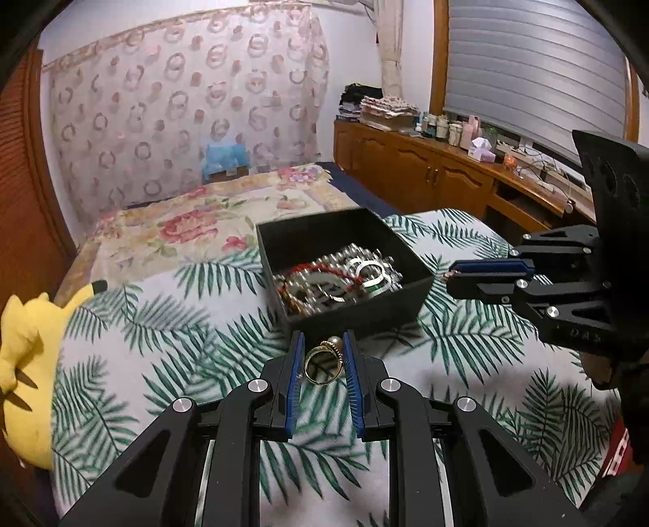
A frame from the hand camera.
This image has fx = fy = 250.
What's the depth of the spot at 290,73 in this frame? 1.488 m
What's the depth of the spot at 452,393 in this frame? 0.174 m
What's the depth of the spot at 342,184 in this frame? 1.244 m
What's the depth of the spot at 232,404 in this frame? 0.068 m
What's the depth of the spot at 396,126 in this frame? 1.469 m
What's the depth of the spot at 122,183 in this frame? 1.365 m
